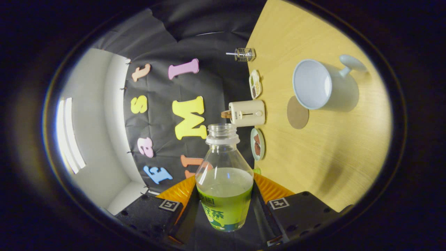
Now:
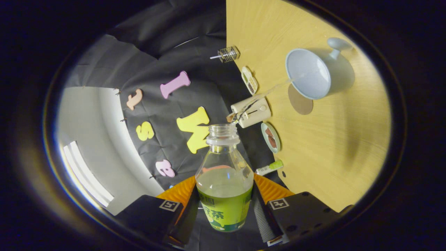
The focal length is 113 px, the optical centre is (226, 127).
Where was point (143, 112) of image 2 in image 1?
[143, 86]
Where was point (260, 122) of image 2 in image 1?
[252, 127]
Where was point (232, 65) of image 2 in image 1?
[244, 65]
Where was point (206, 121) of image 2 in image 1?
[200, 111]
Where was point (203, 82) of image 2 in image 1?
[210, 74]
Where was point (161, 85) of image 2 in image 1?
[171, 66]
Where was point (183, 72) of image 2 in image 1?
[195, 60]
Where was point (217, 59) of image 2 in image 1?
[232, 56]
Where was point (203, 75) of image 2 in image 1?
[212, 68]
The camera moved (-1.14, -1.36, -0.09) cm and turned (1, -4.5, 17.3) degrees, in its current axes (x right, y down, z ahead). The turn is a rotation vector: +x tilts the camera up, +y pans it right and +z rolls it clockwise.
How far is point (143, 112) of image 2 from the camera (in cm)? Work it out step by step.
Same point in image 1: (143, 86)
Lens distortion: too large to triangulate
Depth by eye: about 88.4 cm
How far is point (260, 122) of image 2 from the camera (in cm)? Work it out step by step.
Same point in image 1: (252, 127)
Lens distortion: small
Without the rotation = (252, 127) rotated by (-1, 4.5, -17.3) degrees = (260, 120)
Disparity in y = 120 - 122 = -2 px, too small to triangulate
Depth by eye: about 77.0 cm
